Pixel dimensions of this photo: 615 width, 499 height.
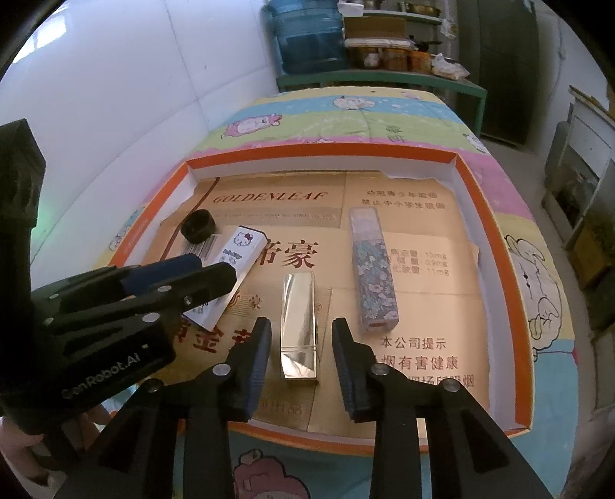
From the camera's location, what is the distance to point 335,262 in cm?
15.6

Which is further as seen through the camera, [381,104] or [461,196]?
[381,104]

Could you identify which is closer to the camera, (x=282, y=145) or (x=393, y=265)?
(x=393, y=265)

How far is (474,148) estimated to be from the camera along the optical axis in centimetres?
24.2

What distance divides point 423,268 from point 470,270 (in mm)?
38

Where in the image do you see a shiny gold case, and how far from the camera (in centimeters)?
(299, 330), 11.6 centimeters

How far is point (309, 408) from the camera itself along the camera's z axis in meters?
0.107

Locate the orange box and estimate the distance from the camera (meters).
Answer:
(500, 269), 0.112 meters

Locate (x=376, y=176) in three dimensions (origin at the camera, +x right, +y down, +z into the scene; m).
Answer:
(0.071, -0.083, 0.211)

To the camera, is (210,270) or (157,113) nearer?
(210,270)

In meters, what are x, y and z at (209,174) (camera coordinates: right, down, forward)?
(-0.112, -0.106, 0.253)

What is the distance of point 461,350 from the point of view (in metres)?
0.109

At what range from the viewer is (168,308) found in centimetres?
8.8

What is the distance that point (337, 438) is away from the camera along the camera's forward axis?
0.094 m

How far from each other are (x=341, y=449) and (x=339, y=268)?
107mm

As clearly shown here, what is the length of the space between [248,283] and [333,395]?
9.0cm

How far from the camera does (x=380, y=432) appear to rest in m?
0.052

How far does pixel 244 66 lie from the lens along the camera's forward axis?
0.490 meters

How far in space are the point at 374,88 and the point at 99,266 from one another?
67.8 centimetres
